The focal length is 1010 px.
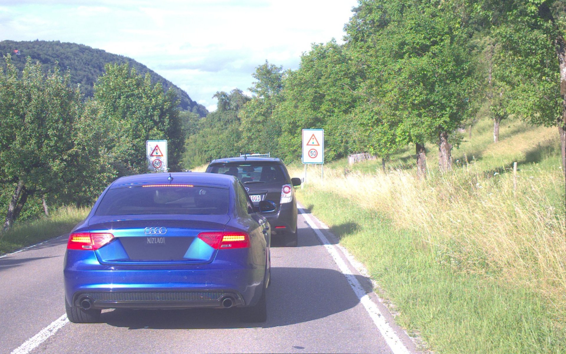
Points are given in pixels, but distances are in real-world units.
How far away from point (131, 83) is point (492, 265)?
57.1m

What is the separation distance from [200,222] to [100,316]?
1447 mm

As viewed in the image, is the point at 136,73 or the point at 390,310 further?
the point at 136,73

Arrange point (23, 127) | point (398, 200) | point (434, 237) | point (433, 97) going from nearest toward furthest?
point (434, 237), point (398, 200), point (433, 97), point (23, 127)

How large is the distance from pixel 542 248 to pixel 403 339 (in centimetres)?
302

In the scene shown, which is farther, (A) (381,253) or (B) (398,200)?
(B) (398,200)

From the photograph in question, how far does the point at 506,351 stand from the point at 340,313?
121 inches

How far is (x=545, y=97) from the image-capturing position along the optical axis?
18.5 m

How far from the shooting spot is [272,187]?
1720 cm

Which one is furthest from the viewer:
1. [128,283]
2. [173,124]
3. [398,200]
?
[173,124]

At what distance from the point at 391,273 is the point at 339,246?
16.8ft

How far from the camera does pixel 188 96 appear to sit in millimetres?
69443

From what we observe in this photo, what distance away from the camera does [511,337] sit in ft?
25.0

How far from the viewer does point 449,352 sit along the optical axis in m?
7.74

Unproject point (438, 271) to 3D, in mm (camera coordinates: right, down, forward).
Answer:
(1967, 1214, 12644)

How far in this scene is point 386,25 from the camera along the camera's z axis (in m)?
37.4

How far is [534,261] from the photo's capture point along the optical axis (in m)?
11.3

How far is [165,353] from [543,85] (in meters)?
13.6

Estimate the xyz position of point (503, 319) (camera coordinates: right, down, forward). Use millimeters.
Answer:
(1673, 1086, 7590)

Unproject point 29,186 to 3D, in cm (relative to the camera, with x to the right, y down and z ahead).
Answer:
(-935, 49, 3758)

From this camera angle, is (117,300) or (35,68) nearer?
(117,300)

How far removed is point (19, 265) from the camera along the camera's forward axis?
16056 millimetres

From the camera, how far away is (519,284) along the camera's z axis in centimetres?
964
